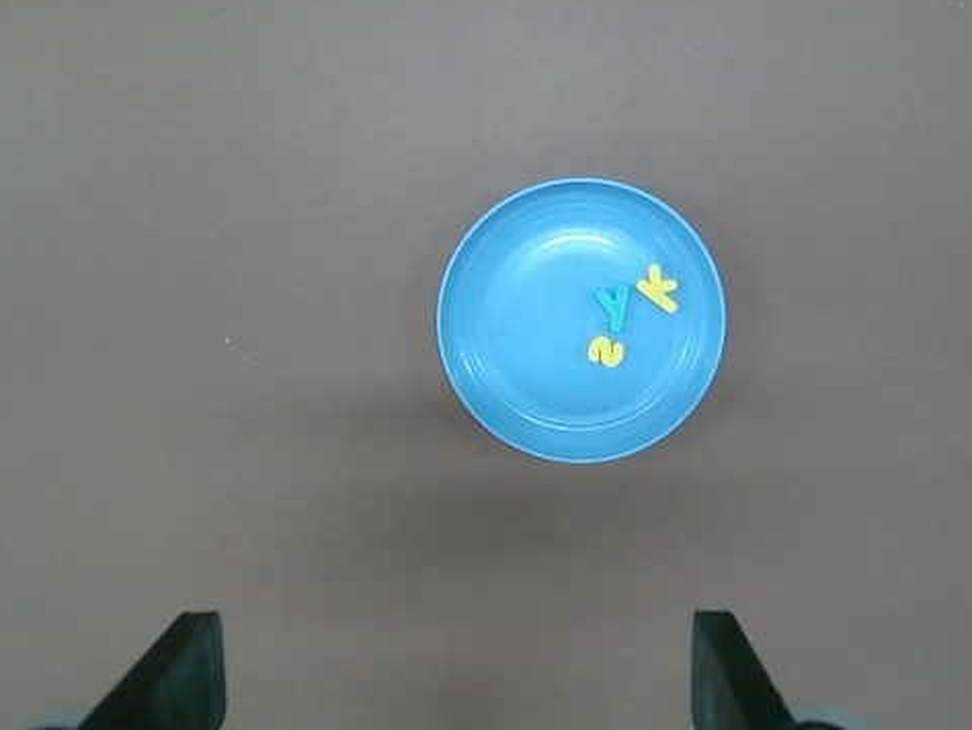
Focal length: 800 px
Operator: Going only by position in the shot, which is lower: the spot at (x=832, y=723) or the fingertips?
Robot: the spot at (x=832, y=723)
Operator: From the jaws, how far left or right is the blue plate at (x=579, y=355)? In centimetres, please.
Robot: right by 5.8 cm
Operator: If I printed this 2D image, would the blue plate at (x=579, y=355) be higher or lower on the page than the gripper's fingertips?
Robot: higher
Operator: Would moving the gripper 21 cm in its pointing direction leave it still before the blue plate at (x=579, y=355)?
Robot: yes
